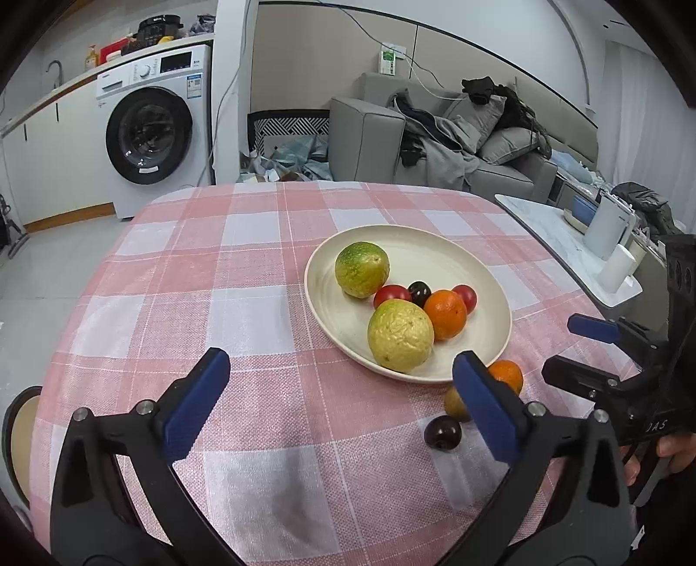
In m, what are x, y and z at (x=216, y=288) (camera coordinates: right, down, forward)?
(-0.119, 0.015, 0.236)

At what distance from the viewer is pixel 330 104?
1441 millimetres

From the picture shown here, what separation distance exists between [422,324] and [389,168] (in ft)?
3.390

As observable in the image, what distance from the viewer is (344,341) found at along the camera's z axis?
201 mm

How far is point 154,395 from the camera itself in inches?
5.73

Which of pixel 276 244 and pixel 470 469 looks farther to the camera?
pixel 276 244

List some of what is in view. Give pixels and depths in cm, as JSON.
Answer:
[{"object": "cream plate", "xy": [435, 244], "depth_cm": 30.1}, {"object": "table", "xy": [183, 305], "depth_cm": 21.5}, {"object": "green-yellow round fruit", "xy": [362, 269], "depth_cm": 21.1}, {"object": "dark cherry-like fruit", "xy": [443, 432], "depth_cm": 13.7}, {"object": "orange", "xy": [445, 315], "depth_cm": 19.4}, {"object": "larger yellow fruit", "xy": [400, 335], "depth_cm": 16.4}]

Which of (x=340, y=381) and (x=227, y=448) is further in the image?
(x=340, y=381)

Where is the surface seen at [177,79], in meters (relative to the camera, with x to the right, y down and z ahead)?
(-0.697, -0.822, 0.750)

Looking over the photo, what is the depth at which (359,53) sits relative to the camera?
1259mm

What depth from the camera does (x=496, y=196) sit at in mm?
827

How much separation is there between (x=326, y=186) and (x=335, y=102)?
48.57 inches

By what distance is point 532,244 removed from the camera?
39.0 cm

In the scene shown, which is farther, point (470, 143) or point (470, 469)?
point (470, 143)

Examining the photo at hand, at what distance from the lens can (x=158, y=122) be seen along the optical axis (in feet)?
3.183

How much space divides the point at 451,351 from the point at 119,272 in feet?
1.167

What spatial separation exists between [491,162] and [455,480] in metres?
1.611

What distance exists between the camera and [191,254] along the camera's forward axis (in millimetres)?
271
